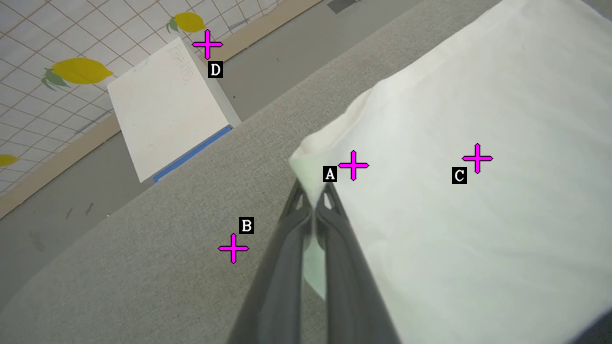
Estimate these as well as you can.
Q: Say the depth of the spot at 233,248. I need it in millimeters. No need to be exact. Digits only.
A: 188
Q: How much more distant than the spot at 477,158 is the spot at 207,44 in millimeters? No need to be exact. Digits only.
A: 460
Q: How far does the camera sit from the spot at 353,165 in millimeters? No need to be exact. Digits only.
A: 183
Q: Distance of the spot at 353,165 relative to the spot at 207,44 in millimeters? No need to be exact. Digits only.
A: 636
